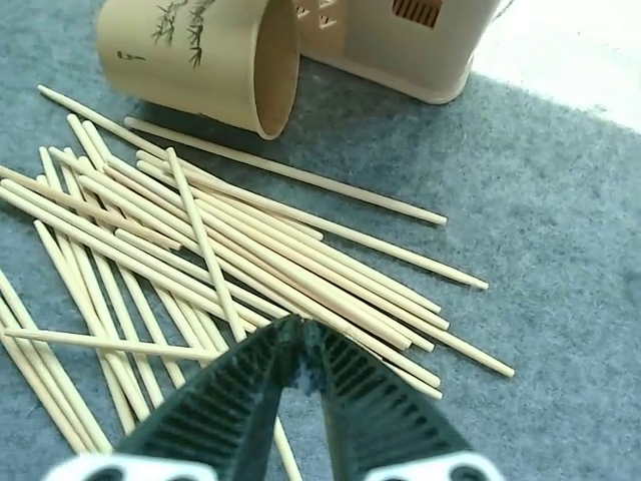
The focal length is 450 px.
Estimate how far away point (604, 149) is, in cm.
26.9
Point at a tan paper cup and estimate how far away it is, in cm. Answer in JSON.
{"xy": [216, 59], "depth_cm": 20.9}
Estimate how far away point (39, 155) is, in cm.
26.0
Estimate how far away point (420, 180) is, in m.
0.26
